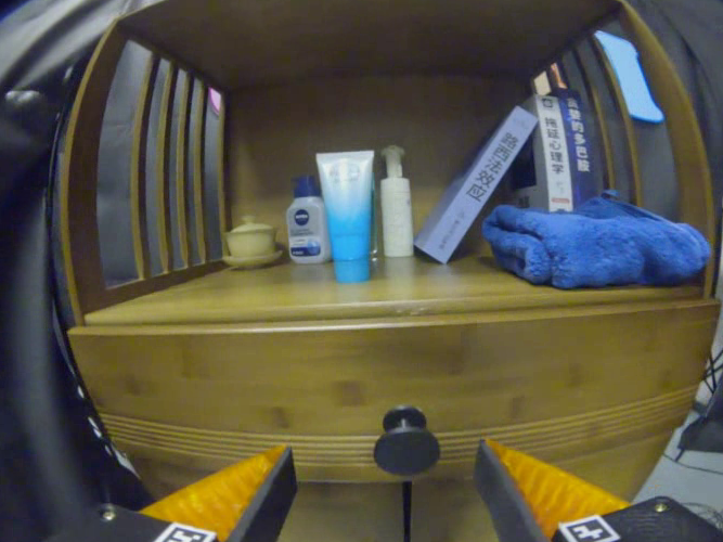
How far from the camera would you say the white pump bottle at (396, 203) is? Measure in m. Format: JSON
Answer:
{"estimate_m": 0.498}
Distance of the white pump bottle at (396, 203) relative to the spot at pixel (334, 68)? Measure in m. Format: JSON
Answer:
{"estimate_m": 0.295}
distance from camera to the small lidded cup at (252, 240)? Measure in m. Format: JSON
Answer:
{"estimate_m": 0.472}
Farther one, the dark-capped bottle at (307, 221) or the folded blue towel at (596, 243)? Format: JSON
Answer:
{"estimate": "dark-capped bottle"}
